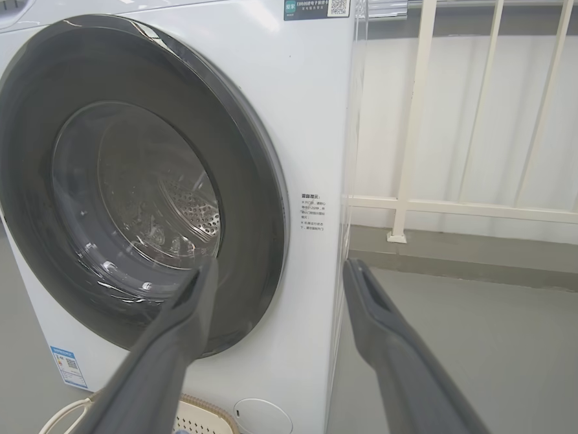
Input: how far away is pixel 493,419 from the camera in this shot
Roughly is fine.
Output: It's about 25in away.
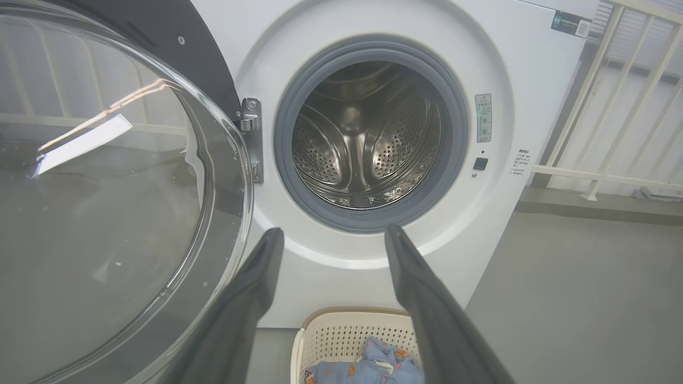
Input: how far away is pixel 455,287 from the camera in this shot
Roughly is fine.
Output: It's about 23in away.
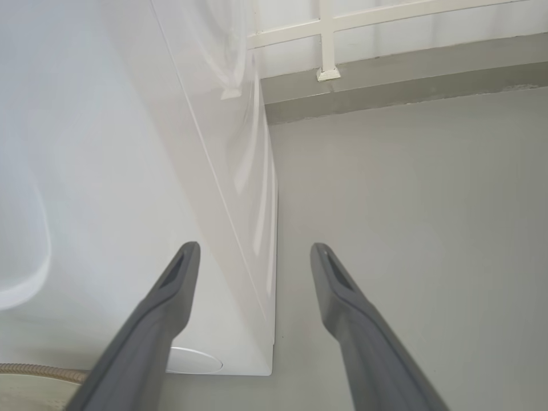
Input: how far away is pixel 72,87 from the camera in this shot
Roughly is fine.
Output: It's about 4in away.
